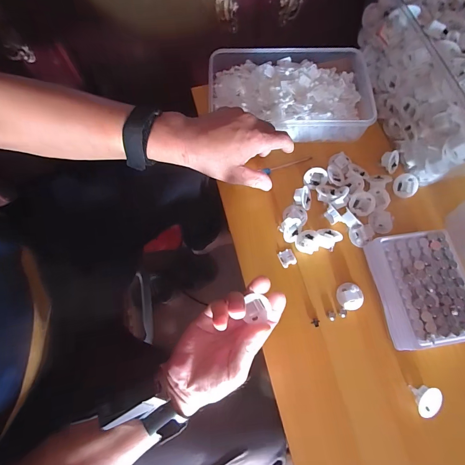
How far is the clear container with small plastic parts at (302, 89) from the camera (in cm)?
44.9
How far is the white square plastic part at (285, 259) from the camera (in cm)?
39.5
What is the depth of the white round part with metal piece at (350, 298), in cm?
37.4
